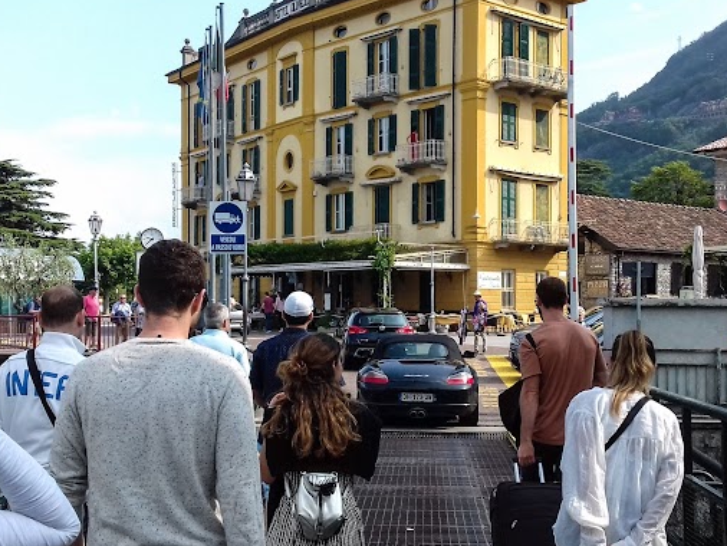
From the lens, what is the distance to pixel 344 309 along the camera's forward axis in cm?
4164

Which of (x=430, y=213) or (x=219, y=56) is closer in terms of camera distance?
(x=219, y=56)

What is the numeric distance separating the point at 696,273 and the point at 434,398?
9120 mm

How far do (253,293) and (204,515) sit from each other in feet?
151

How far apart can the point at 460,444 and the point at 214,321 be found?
6.02 metres

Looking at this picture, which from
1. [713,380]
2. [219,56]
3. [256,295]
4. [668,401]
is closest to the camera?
[668,401]

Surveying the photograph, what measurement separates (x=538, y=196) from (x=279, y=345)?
118ft

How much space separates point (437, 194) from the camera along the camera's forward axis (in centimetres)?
4023

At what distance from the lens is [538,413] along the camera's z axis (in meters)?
5.51

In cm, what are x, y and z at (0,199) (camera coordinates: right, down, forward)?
(-2347, -478, 6013)

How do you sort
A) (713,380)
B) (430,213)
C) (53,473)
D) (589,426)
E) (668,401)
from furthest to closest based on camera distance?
(430,213) → (713,380) → (668,401) → (589,426) → (53,473)

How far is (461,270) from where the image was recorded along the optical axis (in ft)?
128

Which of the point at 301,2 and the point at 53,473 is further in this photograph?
the point at 301,2

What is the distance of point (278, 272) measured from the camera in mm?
44815

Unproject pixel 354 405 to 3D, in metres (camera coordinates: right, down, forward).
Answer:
(-0.04, 0.58, 4.02)

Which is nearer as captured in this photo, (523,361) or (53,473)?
(53,473)

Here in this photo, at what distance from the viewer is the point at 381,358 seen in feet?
47.0

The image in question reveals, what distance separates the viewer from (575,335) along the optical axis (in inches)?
216

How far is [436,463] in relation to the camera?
10.5 m

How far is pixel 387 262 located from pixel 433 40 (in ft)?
33.8

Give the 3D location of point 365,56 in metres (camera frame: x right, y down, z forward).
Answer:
(0.10, -9.97, 42.84)

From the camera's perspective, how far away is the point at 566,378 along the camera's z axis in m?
5.44

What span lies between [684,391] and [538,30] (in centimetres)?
3172
